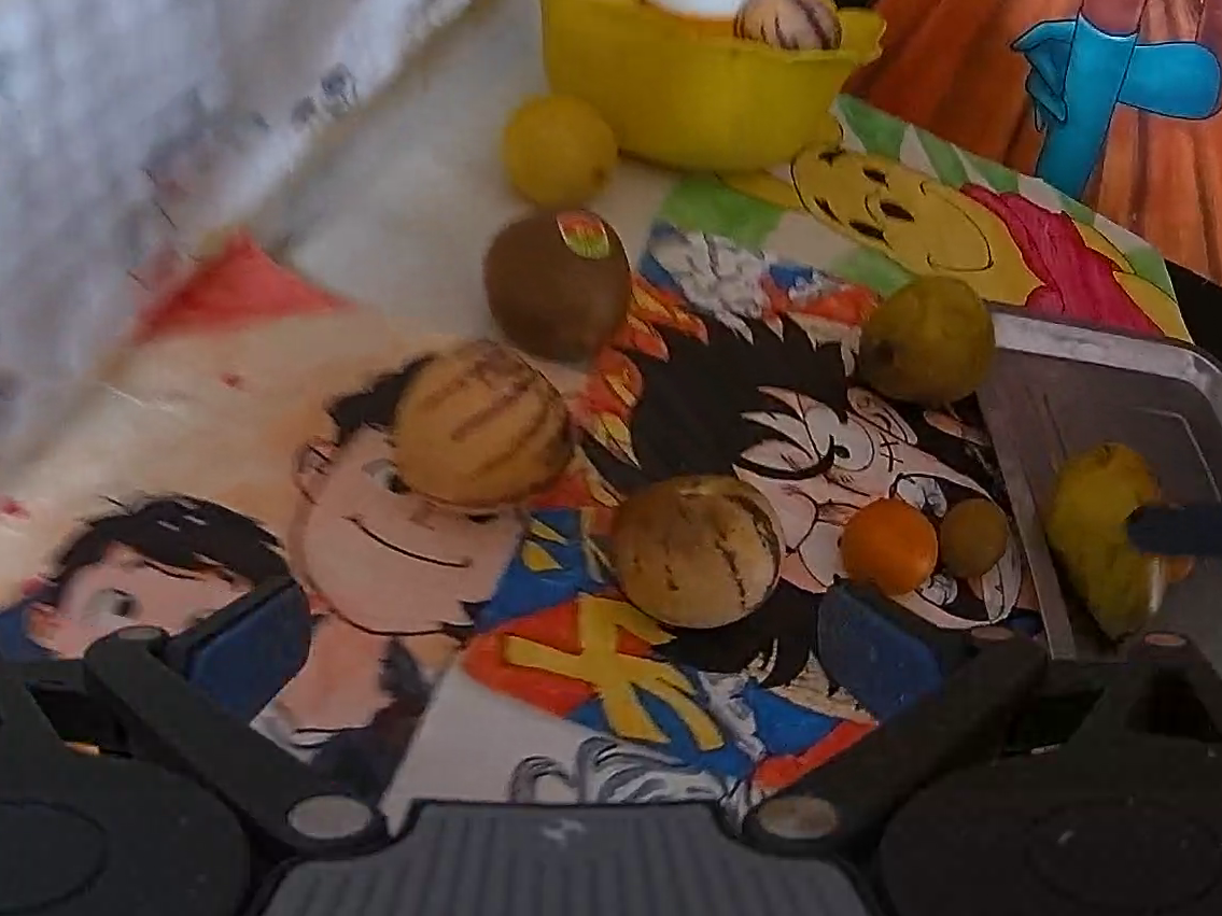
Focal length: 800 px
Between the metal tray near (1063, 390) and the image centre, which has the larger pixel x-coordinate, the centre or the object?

the object

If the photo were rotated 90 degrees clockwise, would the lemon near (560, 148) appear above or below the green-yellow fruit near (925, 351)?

above

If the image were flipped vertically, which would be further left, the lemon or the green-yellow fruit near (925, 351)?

the lemon

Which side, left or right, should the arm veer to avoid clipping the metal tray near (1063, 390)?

left

